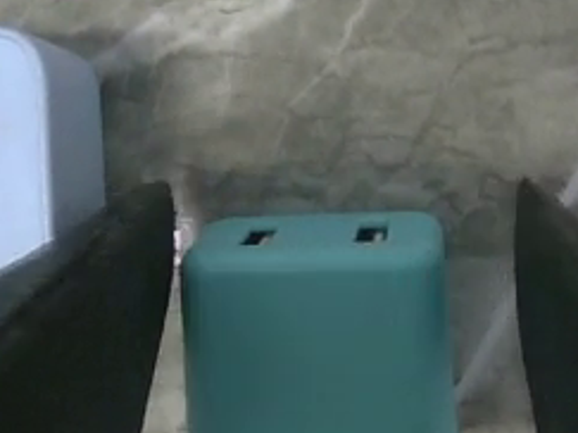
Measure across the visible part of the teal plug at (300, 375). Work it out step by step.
True size ≈ 3.9 cm
Opposite edges: (187, 381), (453, 369)
Size in the image = √((453 - 187)² + (381 - 369)²) = 266 px
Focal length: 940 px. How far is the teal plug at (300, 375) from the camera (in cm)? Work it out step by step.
Depth = focal length × true size / size in the image = 940 × 3.9 / 266 = 13.8 cm
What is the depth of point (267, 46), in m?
0.157
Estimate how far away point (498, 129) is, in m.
0.157
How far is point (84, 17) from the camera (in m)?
0.157
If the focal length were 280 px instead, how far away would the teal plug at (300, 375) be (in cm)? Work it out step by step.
Depth = focal length × true size / size in the image = 280 × 3.9 / 266 = 4.1 cm
